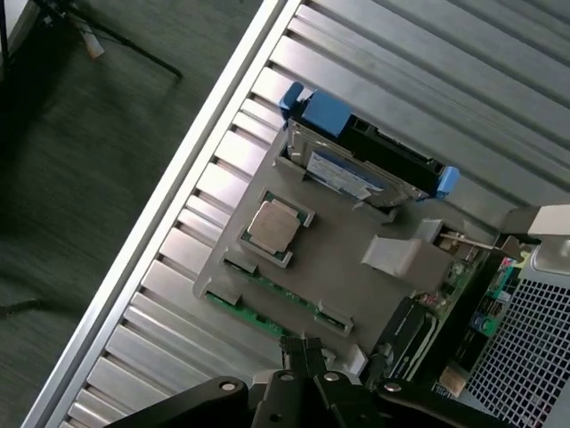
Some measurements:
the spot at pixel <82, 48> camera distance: 126.8 centimetres
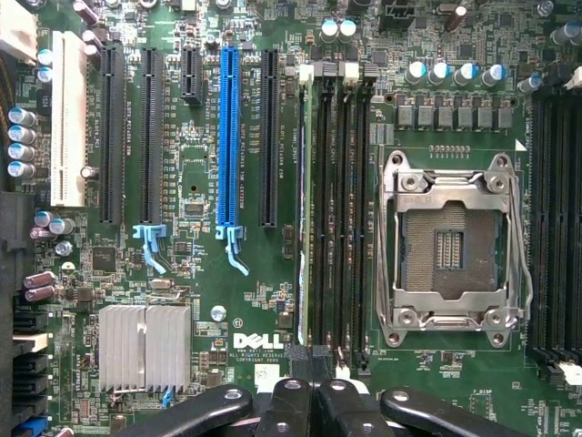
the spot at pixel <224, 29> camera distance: 18.8 centimetres
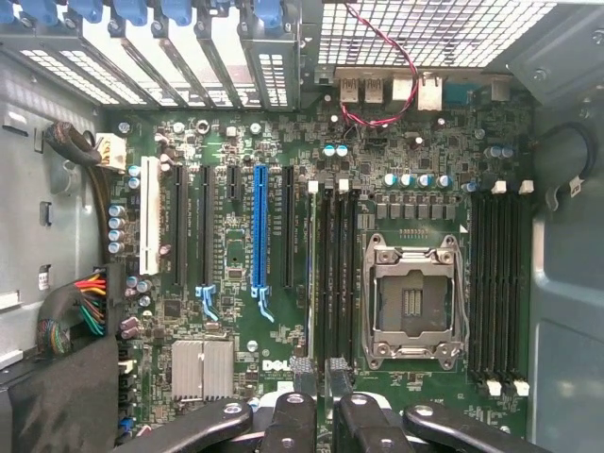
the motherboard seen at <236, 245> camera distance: 28.2 centimetres
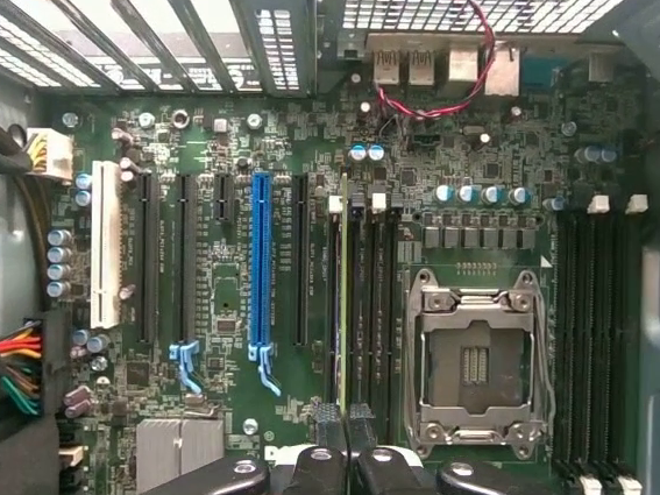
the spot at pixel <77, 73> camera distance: 21.4 centimetres
